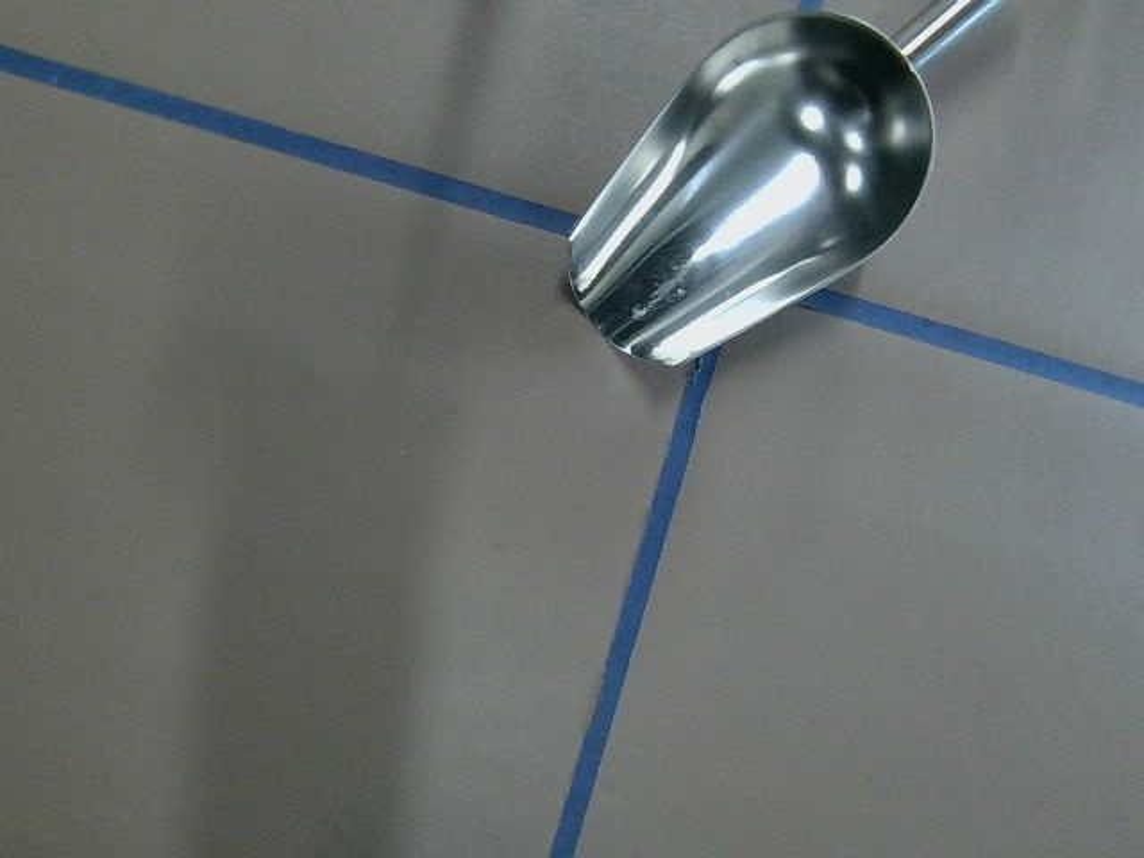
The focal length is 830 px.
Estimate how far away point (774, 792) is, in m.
0.361
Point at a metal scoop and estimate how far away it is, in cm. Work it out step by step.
Location: (769, 181)
Endpoints: (685, 83), (885, 240)
Span in pixels = √((885 - 685)² + (240 - 83)²) = 254 px
Real span ≈ 9.7 cm
Distance = focal length · real span / span in pixels = 830 · 9.7 / 254 = 31.7 cm
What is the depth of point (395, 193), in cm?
34.0
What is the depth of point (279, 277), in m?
0.340
